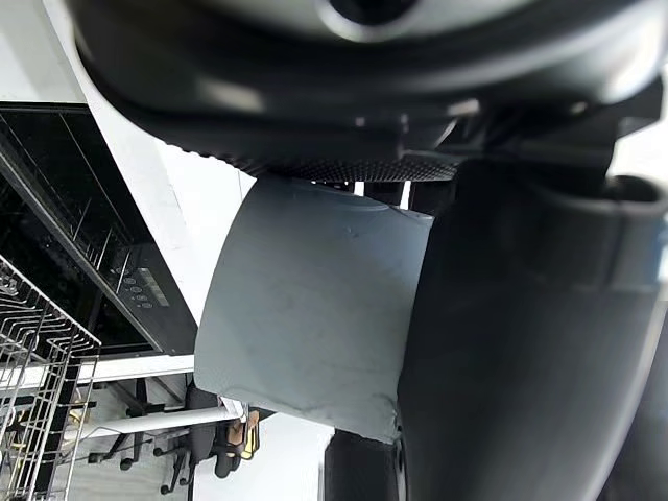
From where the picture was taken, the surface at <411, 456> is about 6.3 centimetres away.
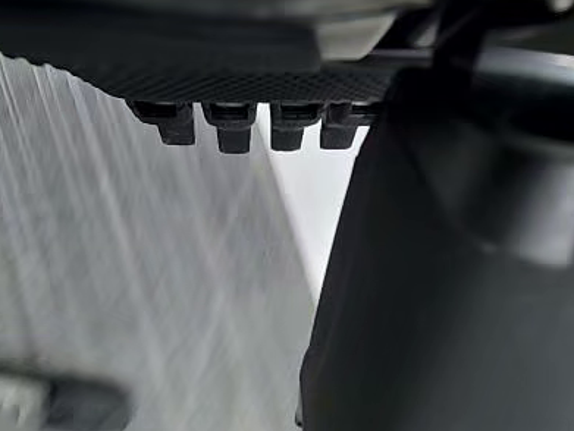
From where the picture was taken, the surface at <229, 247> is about 68.3 centimetres away.
